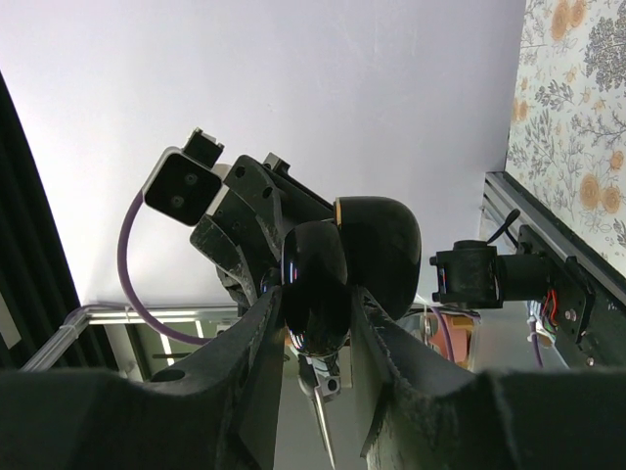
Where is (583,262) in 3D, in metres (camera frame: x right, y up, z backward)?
(0.310, -0.032, -0.476)

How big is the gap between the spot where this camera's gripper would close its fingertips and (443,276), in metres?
0.435

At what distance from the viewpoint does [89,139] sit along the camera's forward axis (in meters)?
0.842

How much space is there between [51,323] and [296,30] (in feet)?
8.021

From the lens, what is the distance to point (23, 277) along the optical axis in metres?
2.223

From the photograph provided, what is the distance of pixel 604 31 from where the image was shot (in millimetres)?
419

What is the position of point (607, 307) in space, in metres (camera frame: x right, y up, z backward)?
(0.306, -0.076, -0.429)

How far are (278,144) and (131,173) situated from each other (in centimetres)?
31.2

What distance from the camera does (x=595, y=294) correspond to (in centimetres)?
45.1

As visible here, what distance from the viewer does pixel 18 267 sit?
7.181 feet

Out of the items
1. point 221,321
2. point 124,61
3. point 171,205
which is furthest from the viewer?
point 221,321

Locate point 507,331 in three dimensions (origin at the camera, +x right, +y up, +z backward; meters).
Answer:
(0.338, -0.168, -0.726)

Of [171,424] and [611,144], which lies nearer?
[171,424]

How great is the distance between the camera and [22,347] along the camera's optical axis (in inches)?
89.05

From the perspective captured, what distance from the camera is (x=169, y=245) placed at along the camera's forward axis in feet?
3.045

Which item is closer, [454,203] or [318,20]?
[318,20]

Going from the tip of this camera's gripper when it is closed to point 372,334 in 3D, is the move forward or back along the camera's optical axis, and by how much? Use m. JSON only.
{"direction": "back", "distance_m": 0.053}

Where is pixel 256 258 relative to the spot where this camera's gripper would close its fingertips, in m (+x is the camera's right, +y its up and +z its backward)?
(-0.033, 0.007, -0.091)

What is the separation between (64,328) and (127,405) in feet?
3.535

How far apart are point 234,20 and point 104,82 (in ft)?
0.901

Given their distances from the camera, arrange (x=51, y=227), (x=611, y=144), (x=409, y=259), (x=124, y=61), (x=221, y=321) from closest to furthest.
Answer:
1. (x=409, y=259)
2. (x=611, y=144)
3. (x=124, y=61)
4. (x=221, y=321)
5. (x=51, y=227)

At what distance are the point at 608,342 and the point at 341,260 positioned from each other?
1.419ft

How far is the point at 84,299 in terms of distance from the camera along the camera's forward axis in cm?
102.1

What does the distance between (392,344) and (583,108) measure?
49.9cm

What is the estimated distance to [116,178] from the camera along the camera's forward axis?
0.875 m

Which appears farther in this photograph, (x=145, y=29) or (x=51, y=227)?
(x=51, y=227)

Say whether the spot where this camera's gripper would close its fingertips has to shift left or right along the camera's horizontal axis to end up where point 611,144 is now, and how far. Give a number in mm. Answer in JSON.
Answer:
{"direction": "right", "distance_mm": 297}
